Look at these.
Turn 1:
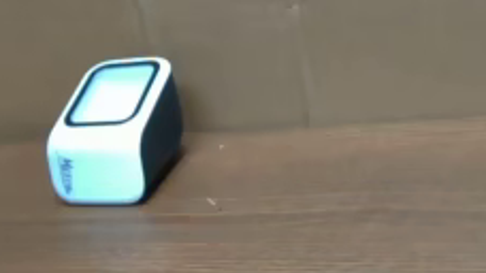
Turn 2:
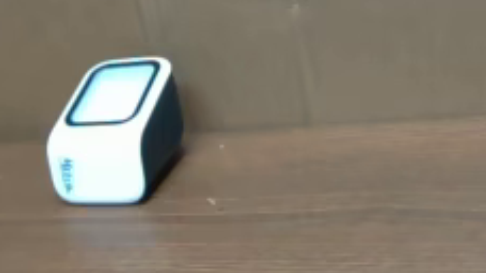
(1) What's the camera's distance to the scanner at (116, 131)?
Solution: 22.2 inches
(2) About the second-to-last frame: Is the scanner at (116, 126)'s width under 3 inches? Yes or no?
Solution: no
